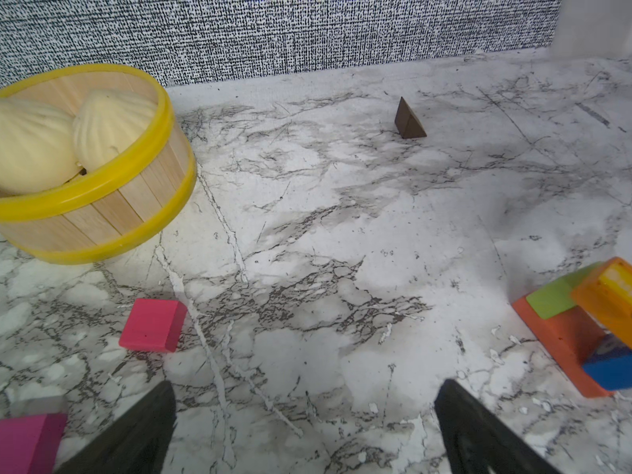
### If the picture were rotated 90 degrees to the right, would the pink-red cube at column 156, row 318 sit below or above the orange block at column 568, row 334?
above

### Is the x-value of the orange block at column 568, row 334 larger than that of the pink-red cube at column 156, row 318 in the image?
yes

